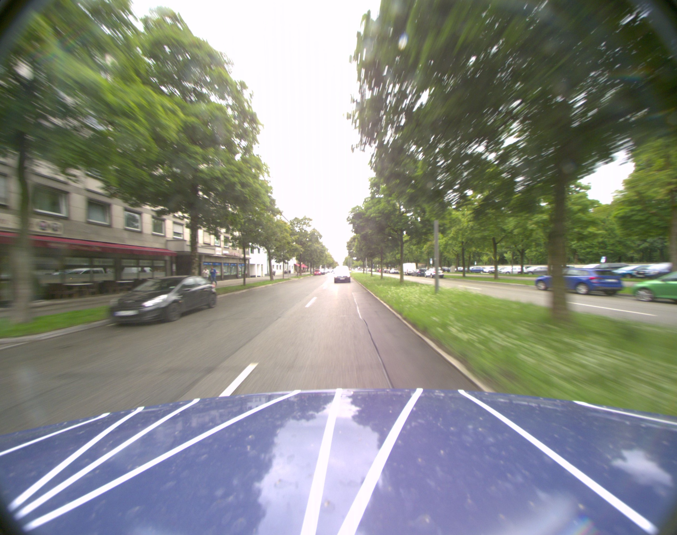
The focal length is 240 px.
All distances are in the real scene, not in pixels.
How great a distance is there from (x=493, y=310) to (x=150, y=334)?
1015cm

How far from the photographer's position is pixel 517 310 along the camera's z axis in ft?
25.5

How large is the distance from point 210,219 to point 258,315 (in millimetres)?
8980

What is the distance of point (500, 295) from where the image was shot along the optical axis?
13971mm

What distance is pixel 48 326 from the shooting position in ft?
21.5

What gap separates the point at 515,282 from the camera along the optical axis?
23.1m

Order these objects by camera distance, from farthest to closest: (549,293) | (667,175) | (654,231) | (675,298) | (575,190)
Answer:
(575,190) → (654,231) → (667,175) → (675,298) → (549,293)

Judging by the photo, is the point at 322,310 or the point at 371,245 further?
the point at 371,245

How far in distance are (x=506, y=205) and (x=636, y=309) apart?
7996 millimetres

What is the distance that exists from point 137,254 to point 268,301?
10118 millimetres

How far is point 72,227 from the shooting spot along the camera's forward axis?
12.6 metres

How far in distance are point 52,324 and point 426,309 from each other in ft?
36.2

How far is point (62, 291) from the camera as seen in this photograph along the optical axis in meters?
11.5

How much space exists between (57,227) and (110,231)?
9.30ft

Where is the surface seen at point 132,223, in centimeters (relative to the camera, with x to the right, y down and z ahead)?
(-1694, -382, 1943)

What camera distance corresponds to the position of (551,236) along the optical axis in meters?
4.44

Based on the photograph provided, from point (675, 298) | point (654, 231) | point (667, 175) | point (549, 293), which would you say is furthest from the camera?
point (654, 231)

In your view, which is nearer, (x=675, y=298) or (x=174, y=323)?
(x=174, y=323)

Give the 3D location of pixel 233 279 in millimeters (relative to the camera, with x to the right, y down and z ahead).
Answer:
(-14335, 1228, 31932)

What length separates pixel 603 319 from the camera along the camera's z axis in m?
7.56

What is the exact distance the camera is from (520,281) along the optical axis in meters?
23.4

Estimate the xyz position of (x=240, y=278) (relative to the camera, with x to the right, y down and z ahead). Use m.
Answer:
(-14.28, 1.26, 34.08)

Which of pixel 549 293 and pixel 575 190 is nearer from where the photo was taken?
pixel 549 293
